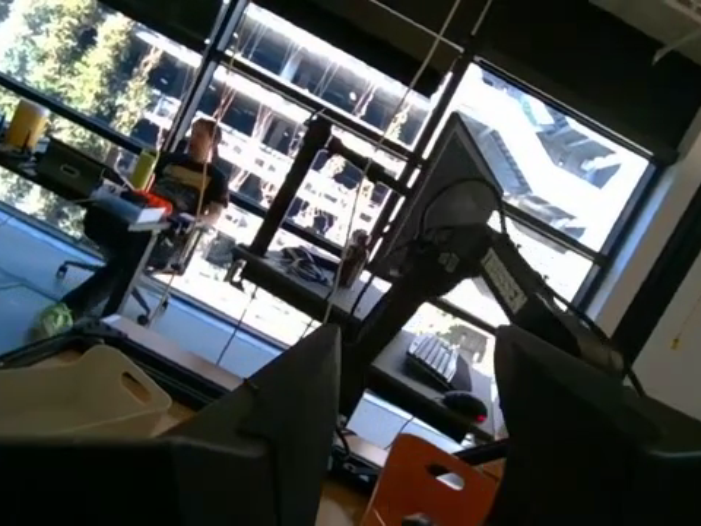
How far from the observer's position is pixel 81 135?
3.394m

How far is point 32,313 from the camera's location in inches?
99.63

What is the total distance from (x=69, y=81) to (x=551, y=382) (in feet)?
13.357

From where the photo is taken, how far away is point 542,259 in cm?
350.0

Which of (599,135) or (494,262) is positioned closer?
(494,262)

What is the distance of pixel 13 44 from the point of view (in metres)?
3.370

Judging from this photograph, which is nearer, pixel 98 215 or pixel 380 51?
pixel 98 215

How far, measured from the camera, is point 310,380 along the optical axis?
7.7cm

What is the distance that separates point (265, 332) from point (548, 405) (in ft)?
11.156

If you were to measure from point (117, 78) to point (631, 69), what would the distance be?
3.550 meters

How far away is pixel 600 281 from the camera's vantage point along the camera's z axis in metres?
3.443

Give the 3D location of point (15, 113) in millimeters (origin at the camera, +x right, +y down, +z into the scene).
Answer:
(-1457, -651, 2104)

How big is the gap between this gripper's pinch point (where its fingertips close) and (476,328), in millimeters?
3584

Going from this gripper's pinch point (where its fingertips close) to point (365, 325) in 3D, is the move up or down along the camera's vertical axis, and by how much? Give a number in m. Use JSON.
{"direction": "down", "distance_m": 0.068}

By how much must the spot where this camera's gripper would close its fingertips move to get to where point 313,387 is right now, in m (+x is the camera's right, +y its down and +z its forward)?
(-0.021, 0.000, -0.031)

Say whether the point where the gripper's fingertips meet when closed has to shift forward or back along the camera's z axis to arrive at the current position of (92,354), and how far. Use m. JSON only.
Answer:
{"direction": "forward", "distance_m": 0.486}

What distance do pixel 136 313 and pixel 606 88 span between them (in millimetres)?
3393

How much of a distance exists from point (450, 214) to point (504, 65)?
2.420m

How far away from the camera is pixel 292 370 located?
0.263 feet

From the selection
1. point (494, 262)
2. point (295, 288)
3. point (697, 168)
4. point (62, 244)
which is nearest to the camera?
point (494, 262)

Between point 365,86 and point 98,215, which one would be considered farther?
point 365,86

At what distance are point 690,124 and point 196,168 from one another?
3.344 meters

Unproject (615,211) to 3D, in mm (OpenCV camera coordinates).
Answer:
(1988, -389, 3437)

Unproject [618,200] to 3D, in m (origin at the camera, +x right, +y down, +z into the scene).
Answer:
(2.006, -0.465, 3.429)

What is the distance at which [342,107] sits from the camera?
10.909 feet

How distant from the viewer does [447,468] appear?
0.698 meters

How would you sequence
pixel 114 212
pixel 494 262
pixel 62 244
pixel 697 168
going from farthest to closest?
pixel 62 244
pixel 697 168
pixel 114 212
pixel 494 262
